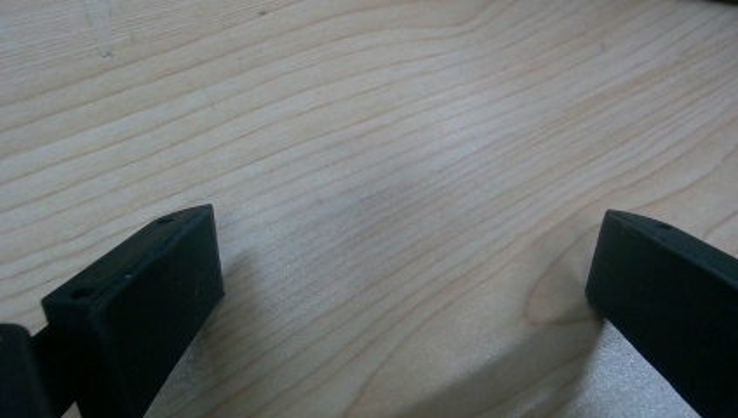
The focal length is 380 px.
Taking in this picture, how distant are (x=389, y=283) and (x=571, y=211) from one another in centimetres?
5.7

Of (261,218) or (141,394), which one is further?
(261,218)

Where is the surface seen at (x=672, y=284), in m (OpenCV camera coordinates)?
(0.052, 0.013, 0.064)

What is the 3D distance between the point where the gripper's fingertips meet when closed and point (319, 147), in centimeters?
3.6

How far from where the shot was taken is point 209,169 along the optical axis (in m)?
0.113

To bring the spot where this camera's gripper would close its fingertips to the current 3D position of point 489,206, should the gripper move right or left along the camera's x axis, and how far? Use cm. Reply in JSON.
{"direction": "right", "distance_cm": 2.5}

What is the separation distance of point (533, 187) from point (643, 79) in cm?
6.2

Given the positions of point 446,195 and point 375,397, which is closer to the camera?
point 375,397

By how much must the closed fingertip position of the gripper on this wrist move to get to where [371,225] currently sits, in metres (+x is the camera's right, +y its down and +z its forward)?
(-0.009, -0.003, -0.008)

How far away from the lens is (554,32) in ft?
0.451

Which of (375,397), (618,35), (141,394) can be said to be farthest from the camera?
(618,35)

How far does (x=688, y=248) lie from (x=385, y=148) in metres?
0.076

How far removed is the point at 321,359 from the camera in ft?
0.300

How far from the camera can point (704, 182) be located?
0.112 metres

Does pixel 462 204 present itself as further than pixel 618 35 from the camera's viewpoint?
No

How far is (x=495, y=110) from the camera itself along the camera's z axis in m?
0.123

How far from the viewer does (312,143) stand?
117 millimetres

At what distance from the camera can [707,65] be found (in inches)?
5.18

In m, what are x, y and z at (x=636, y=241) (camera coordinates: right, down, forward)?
(0.051, 0.006, 0.072)

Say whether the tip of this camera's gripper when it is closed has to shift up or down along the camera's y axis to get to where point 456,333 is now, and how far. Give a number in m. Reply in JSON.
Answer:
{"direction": "down", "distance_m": 0.024}

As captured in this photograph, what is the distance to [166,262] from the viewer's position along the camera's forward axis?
0.068m

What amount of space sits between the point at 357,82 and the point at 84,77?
9.3cm

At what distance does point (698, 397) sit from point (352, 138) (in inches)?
3.82

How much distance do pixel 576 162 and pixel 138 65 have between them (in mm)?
148

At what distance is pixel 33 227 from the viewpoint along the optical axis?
0.105 m

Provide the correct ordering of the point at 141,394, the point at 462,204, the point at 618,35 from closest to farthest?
the point at 141,394 < the point at 462,204 < the point at 618,35

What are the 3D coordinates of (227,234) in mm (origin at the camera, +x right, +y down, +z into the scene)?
(-39, 7, 105)
